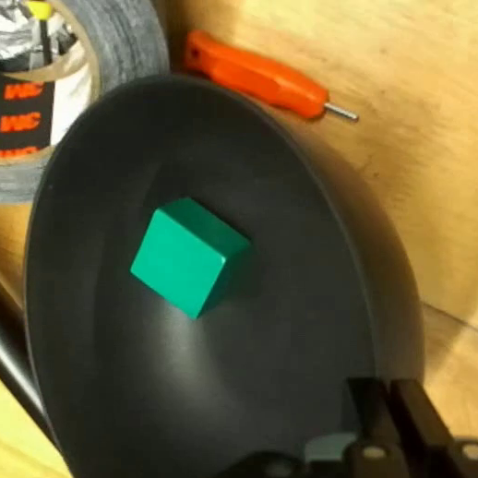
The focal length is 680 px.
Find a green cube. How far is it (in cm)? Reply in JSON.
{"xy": [193, 247], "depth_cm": 23.6}
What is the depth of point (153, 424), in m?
0.265
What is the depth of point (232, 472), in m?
0.120
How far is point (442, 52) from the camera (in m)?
0.249
